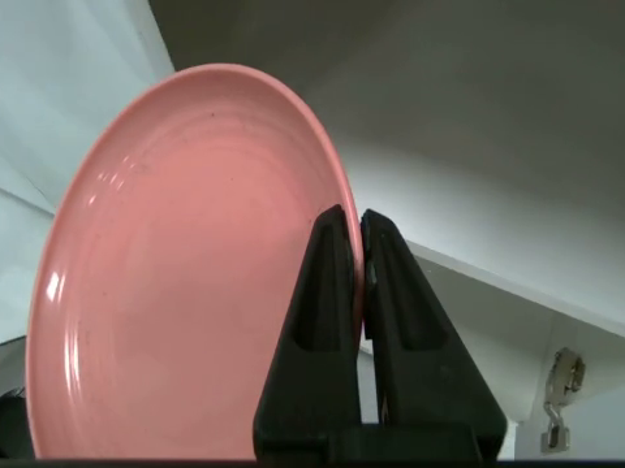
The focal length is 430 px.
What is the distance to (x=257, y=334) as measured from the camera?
0.146m

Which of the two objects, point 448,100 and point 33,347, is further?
point 448,100

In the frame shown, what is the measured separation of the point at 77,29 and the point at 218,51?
0.661ft

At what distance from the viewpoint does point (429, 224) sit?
30.8cm

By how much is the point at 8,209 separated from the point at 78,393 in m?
0.900

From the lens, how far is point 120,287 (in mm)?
183

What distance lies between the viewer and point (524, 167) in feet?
1.070

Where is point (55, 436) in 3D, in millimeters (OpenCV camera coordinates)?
(-101, 79, 168)

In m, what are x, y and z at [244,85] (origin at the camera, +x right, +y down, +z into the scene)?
(-0.023, -0.051, 0.145)

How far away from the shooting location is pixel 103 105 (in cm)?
30.8

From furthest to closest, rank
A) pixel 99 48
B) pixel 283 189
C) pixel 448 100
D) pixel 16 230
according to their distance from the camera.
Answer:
pixel 16 230, pixel 448 100, pixel 99 48, pixel 283 189

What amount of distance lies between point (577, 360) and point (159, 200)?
1.355 ft

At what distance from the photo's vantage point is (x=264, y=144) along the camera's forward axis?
0.149 metres

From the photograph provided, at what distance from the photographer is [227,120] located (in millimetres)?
157

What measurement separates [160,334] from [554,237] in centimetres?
26.3

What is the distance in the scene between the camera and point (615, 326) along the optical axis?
0.265m

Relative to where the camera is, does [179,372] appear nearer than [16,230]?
Yes

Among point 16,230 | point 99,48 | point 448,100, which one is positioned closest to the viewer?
point 99,48

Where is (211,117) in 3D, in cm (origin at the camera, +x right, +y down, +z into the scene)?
(-3.8, -4.3, 16.0)

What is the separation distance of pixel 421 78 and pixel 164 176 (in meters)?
0.290

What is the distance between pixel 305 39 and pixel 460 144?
0.641 ft

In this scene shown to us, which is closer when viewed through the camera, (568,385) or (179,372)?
(179,372)

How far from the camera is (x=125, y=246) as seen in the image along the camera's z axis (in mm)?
183
